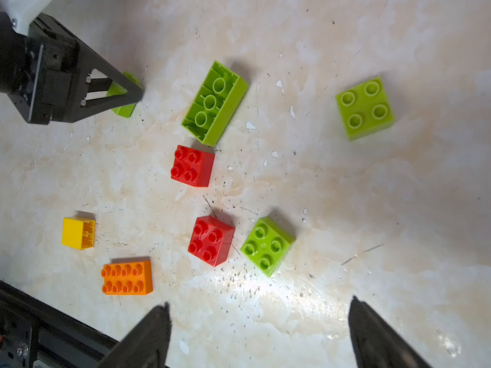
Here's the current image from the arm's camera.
### If I tell someone standing where the camera is to look right of the yellow brick at pixel (77, 226) to find the lime green brick at pixel (266, 246), is that correct advice?
yes

### Turn the image upside down: which of the yellow brick at pixel (77, 226) or the narrow lime-green brick at pixel (222, 89) would now appear lower?
the narrow lime-green brick

### Turned a quarter turn clockwise, would the yellow brick at pixel (77, 226) sit above the lime green brick at pixel (266, 246) in the picture?
yes

